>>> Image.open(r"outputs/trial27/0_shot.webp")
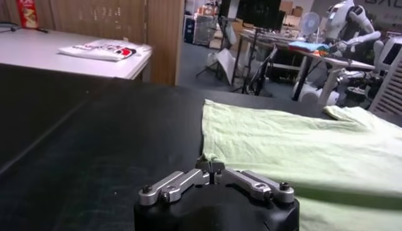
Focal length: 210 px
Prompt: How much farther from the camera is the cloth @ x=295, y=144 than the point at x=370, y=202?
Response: approximately 10.9 centimeters

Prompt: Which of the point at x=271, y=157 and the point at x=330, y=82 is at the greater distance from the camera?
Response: the point at x=330, y=82

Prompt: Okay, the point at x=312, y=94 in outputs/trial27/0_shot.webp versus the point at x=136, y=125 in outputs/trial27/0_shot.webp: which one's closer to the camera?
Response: the point at x=136, y=125 in outputs/trial27/0_shot.webp

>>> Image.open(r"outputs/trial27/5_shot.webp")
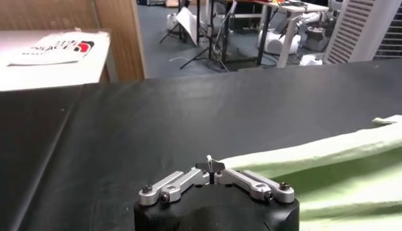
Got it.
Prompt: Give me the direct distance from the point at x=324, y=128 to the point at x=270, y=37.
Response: approximately 264.6 centimeters

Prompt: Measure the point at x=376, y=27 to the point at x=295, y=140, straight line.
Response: approximately 124.3 centimeters

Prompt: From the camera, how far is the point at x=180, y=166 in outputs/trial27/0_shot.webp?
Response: approximately 28.8 centimeters

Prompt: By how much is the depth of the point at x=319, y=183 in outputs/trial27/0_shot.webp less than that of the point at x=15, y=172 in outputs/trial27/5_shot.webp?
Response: 4.6 centimeters

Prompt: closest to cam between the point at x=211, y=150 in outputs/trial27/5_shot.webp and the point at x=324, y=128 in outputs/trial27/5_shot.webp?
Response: the point at x=211, y=150 in outputs/trial27/5_shot.webp

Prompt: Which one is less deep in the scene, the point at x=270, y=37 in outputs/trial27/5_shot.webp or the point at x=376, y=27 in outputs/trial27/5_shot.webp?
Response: the point at x=376, y=27 in outputs/trial27/5_shot.webp

